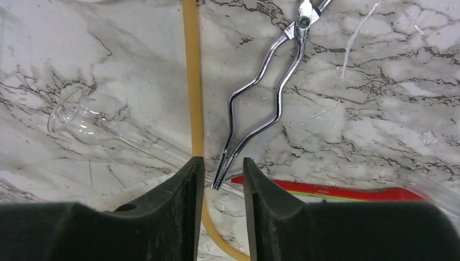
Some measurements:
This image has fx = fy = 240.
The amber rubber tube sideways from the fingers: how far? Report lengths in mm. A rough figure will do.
left: 18 millimetres
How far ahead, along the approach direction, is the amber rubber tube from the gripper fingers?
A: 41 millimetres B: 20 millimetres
A
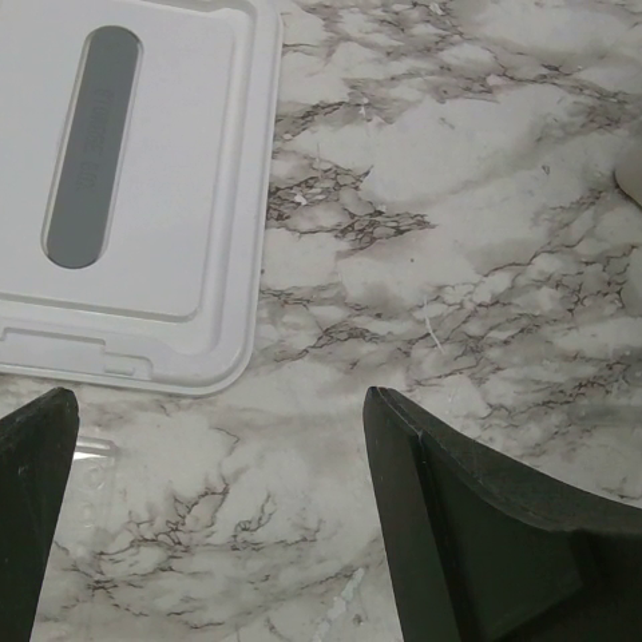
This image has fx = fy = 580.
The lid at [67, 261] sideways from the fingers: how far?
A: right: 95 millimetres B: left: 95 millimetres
B
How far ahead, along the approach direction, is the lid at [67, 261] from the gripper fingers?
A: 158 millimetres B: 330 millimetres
A
